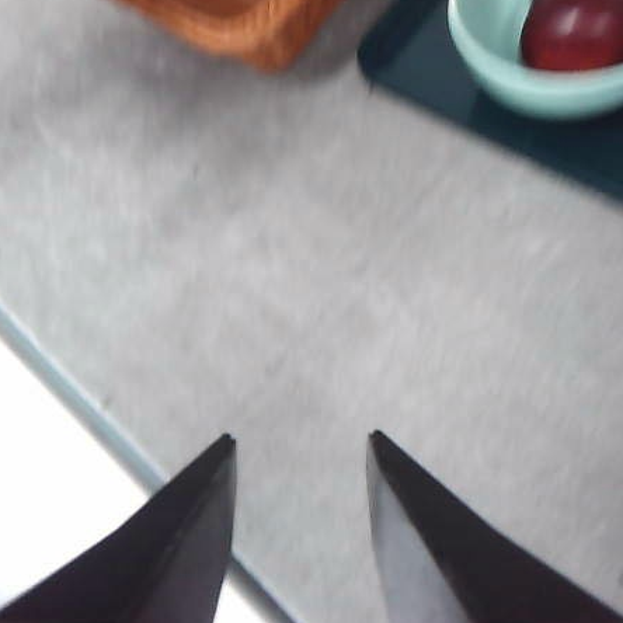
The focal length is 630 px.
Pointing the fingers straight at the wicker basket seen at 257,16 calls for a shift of 2.4 cm left and 9.3 cm up.
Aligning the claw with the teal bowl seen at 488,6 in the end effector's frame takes 10.4 cm right and 9.8 cm up.
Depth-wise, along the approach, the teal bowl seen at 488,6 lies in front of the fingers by 28.0 cm.
